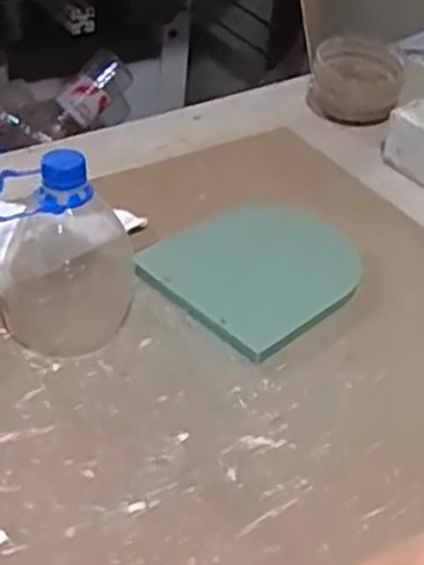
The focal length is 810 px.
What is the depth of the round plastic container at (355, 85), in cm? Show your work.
Edges: (311, 80), (405, 80)
Actual size ≈ 10.4 cm
Size in the image = 405 - 311 = 94 px
Distance from the camera = focal length * actual size / size in the image = 810 * 10.4 / 94 = 89.6 cm
